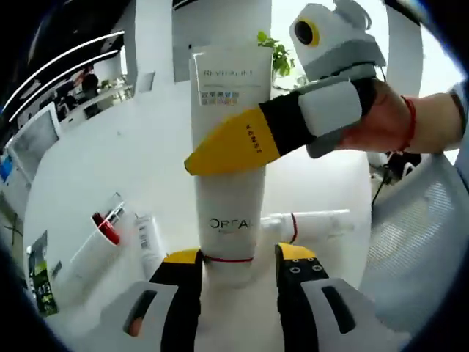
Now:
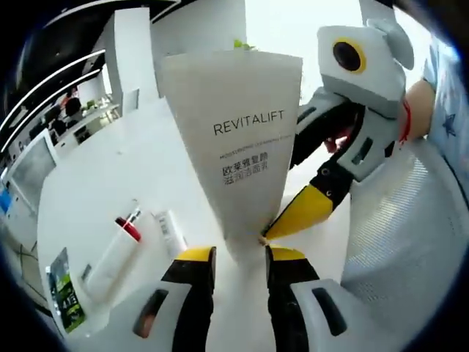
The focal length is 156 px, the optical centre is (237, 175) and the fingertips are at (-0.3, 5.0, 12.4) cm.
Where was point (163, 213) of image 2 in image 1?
[146, 218]
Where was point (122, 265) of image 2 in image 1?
[94, 269]
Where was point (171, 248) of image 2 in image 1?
[149, 265]
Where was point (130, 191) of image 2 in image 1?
[117, 182]
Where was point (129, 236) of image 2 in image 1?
[104, 238]
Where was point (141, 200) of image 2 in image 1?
[125, 196]
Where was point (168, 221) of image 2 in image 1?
[150, 230]
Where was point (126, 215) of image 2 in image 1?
[106, 212]
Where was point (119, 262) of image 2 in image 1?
[92, 265]
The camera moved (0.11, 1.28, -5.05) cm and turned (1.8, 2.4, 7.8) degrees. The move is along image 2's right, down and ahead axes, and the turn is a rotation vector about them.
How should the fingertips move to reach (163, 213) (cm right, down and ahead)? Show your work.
Match in image 1: (146, 218)
Lens distortion: too large to triangulate
Estimated depth ≈ 19.2 cm
Right of the camera ≈ -10.0 cm
Down from the camera ≈ 5.2 cm
Offset = (right, down, depth) - fingertips = (-10.0, 5.2, 19.2) - (-0.3, 5.0, 12.4) = (-9.7, 0.2, 6.8) cm
Between the fingers? no
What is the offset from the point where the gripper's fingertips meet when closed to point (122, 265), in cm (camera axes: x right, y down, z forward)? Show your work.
Match in image 1: (94, 269)
Lens distortion: too large to triangulate
Estimated depth ≈ 13.3 cm
Right of the camera ≈ -14.8 cm
Down from the camera ≈ 11.5 cm
Offset = (right, down, depth) - fingertips = (-14.8, 11.5, 13.3) - (-0.3, 5.0, 12.4) = (-14.5, 6.5, 0.9) cm
Between the fingers? no
